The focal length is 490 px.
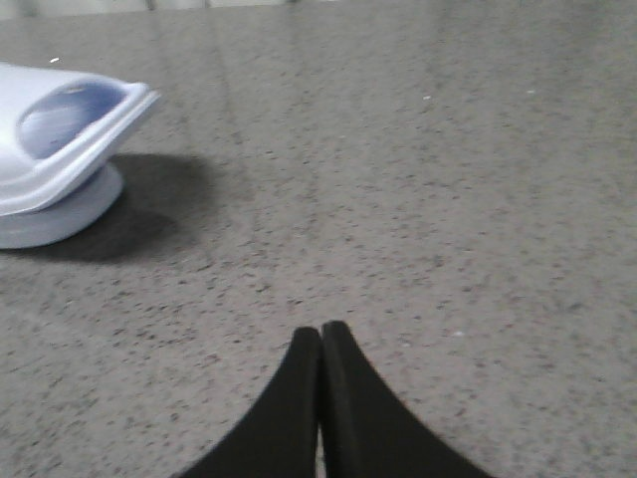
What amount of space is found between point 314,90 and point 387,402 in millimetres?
348

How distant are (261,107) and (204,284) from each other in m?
0.180

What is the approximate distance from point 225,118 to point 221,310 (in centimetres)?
18.8

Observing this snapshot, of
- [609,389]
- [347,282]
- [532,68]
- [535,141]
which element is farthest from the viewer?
[532,68]

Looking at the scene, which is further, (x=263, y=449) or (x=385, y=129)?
(x=385, y=129)

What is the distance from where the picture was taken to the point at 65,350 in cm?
24.0

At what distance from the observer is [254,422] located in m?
0.075

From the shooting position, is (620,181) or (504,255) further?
(620,181)

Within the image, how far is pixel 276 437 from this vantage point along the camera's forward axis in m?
0.070

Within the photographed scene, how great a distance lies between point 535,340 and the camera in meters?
0.214

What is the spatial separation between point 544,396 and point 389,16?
0.399 meters

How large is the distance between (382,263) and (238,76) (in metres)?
0.256

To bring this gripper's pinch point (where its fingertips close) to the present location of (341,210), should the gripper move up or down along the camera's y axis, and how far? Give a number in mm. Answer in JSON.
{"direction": "up", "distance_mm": 43}

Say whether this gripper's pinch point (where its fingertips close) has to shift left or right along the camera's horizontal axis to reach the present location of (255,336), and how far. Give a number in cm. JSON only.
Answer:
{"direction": "left", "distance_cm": 3.3}

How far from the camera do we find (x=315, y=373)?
8.9 centimetres

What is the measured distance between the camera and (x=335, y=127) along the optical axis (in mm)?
354

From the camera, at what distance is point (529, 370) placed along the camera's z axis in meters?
0.204

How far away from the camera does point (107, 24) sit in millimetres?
563

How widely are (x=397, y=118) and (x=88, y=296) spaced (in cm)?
23.3

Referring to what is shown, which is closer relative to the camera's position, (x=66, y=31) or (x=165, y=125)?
(x=165, y=125)

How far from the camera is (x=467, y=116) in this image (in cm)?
34.4

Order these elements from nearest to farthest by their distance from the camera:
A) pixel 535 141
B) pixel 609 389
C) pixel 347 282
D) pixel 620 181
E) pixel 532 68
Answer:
pixel 609 389 → pixel 347 282 → pixel 620 181 → pixel 535 141 → pixel 532 68

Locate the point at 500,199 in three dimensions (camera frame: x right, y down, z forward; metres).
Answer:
(0.102, -0.017, 0.280)

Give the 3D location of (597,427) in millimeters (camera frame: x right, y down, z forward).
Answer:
(103, 75, 184)

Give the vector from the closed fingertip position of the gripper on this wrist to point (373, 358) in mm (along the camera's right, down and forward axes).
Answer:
(22, 25, 99)

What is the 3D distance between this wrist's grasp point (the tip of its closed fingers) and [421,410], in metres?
0.098

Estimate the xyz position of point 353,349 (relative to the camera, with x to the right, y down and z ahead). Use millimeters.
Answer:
(6, 24, 99)
